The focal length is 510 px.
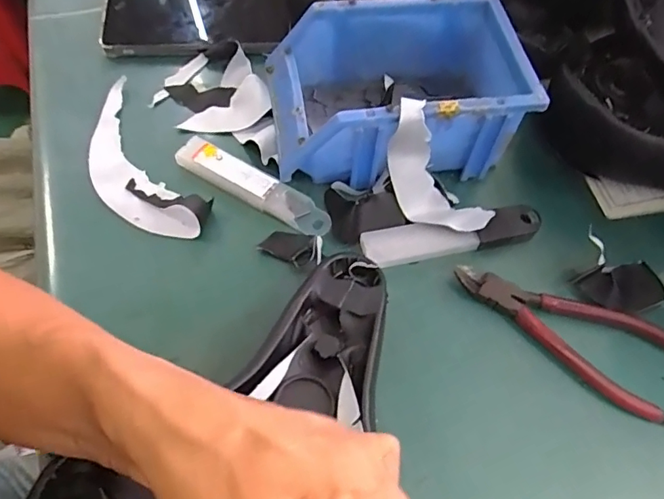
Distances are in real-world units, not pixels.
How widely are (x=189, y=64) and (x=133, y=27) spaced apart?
6.2 centimetres

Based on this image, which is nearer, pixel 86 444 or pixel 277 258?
pixel 86 444

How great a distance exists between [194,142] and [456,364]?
0.819 ft

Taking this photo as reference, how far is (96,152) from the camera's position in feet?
1.280

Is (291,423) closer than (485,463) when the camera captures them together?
Yes

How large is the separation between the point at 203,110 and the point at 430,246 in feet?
0.708

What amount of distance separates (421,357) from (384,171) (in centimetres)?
13.4

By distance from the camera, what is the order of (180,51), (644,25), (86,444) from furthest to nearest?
(180,51)
(644,25)
(86,444)

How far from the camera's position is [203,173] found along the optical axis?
37.8 centimetres

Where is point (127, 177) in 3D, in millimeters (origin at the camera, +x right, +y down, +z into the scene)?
(-153, -54, 379)

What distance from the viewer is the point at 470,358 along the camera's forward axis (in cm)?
33.0

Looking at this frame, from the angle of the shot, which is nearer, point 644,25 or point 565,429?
point 565,429

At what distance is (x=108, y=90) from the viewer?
0.420 meters

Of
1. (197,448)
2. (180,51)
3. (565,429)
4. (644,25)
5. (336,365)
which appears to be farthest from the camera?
(180,51)

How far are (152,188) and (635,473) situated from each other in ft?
1.193

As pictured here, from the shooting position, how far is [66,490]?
0.711 ft

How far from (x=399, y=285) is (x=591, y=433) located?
0.478 feet

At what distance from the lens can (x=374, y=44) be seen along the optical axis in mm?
408

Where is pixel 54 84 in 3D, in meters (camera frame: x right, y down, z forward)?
(-0.237, -0.141, 0.434)

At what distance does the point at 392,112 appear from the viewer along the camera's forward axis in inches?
12.58

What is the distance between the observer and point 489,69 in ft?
1.411

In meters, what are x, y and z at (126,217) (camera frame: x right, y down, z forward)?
(-0.146, -0.023, 0.360)

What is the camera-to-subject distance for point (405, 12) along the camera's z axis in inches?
15.29
